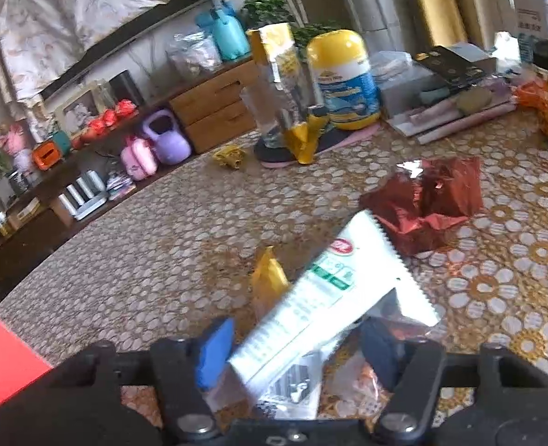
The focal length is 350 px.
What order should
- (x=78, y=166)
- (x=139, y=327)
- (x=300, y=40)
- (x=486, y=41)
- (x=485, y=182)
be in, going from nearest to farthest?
(x=485, y=182) → (x=139, y=327) → (x=486, y=41) → (x=300, y=40) → (x=78, y=166)

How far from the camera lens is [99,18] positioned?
1.269 metres

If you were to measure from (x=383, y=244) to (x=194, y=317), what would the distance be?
6.01 inches

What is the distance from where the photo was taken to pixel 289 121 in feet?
1.152

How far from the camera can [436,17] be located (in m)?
1.095

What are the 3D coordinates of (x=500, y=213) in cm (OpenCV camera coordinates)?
(15.5, -0.8, 20.1)

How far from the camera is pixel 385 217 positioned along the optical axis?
0.187 m

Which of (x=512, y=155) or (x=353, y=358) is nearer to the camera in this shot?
(x=353, y=358)

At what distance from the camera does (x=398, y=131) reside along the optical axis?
33.8 centimetres

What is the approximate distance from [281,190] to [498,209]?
0.667 feet

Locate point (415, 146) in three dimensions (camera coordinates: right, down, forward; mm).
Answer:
(133, -74, 306)

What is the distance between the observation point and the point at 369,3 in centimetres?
120.8

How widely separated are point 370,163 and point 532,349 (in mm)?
225

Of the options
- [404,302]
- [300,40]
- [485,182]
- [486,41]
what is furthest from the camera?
[300,40]

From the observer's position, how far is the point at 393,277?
0.158m

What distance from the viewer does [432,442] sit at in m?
0.046

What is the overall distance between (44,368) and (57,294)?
0.653ft

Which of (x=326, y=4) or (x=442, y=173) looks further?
(x=326, y=4)

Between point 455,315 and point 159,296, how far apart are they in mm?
235

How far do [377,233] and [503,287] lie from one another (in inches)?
3.19

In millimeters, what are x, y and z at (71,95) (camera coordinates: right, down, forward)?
(-1128, -715, 1585)

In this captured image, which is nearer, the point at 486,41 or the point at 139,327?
the point at 139,327

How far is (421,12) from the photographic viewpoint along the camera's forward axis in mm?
1114
